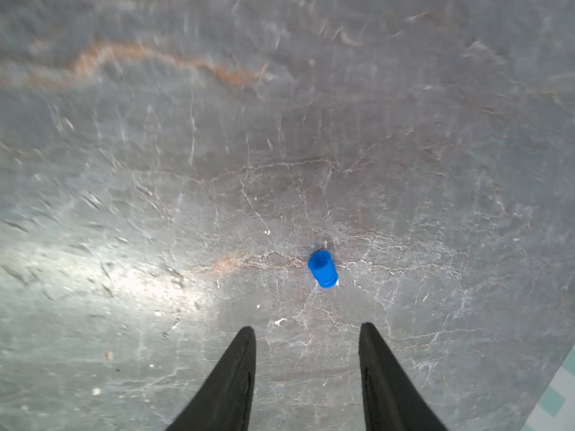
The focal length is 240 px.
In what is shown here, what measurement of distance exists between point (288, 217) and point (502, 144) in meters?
0.176

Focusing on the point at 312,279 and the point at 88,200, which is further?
the point at 312,279

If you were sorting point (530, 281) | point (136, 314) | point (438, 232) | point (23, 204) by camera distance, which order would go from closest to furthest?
1. point (23, 204)
2. point (136, 314)
3. point (438, 232)
4. point (530, 281)

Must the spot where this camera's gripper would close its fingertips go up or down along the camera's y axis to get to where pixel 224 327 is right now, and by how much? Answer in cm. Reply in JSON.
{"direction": "down", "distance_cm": 2.0}

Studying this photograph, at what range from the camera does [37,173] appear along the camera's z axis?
0.120 m

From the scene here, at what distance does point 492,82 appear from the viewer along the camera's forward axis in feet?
0.524

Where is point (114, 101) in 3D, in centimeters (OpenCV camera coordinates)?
(-8.1, -5.0, 11.9)

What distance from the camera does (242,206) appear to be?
0.474 feet

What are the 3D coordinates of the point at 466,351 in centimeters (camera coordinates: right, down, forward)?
(17.7, 12.5, 22.9)

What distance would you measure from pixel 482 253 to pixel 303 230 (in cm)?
16.7

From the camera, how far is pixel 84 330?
0.144m

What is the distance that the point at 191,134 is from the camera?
0.423 ft

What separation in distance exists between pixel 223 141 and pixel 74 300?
113 millimetres

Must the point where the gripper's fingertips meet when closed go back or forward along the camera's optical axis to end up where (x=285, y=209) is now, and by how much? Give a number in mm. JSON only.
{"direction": "forward", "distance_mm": 54}

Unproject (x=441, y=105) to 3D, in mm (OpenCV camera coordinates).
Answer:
(105, -70, 155)

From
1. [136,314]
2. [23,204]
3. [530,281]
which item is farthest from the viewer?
[530,281]

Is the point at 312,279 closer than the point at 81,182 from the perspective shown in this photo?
No

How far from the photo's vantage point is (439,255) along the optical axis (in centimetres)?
18.9

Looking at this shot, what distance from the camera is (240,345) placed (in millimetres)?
83

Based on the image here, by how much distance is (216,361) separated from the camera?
168 millimetres

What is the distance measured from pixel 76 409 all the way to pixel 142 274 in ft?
0.293

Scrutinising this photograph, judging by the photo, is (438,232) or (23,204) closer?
(23,204)

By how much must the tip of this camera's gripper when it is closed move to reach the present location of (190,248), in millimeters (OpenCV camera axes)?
(-63, -31, 48)

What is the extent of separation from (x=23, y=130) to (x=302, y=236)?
0.467 feet

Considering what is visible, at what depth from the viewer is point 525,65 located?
0.162 m

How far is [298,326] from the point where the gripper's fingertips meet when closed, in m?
0.084

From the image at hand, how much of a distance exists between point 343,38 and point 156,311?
183 millimetres
